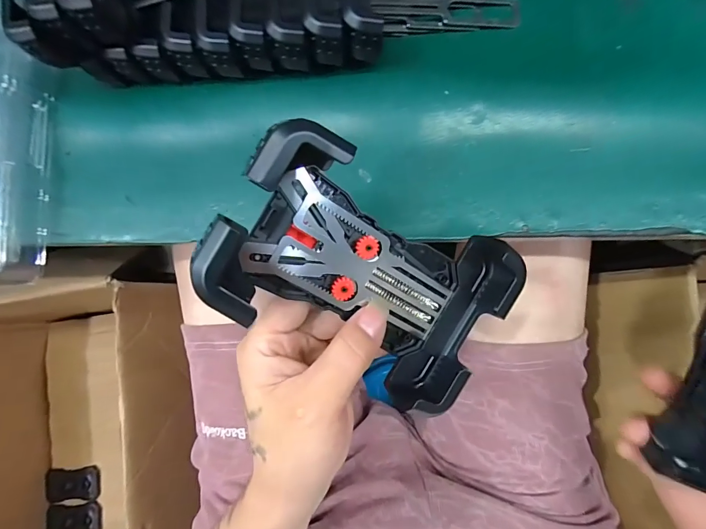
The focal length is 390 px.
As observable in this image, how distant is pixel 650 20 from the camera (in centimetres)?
24.1

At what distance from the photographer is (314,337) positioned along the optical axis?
0.206 meters

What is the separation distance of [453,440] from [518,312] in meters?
0.140

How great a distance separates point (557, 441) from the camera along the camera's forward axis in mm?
320

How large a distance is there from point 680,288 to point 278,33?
0.439 m

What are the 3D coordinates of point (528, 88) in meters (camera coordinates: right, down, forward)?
(0.112, -0.113, 0.246)

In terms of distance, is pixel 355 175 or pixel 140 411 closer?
pixel 355 175

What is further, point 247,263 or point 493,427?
point 493,427

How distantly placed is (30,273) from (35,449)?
72.2cm

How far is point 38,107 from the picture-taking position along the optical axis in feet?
0.915

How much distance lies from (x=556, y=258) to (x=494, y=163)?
0.111 meters

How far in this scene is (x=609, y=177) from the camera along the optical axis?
23.7cm

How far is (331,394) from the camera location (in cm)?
17.3

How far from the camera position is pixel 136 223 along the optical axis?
275 mm

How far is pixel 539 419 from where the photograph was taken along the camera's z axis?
1.039ft

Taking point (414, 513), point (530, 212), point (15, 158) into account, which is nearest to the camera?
point (530, 212)

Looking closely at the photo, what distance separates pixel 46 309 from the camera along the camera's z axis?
793mm

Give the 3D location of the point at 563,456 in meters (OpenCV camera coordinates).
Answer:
(0.177, 0.161, 0.323)

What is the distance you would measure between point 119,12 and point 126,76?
4.3cm

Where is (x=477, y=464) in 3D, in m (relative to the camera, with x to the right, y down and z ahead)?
(0.110, 0.177, 0.340)

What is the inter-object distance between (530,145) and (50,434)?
988mm

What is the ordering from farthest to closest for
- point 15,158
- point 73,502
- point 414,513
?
point 73,502
point 414,513
point 15,158

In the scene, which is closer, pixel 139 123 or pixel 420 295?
pixel 420 295
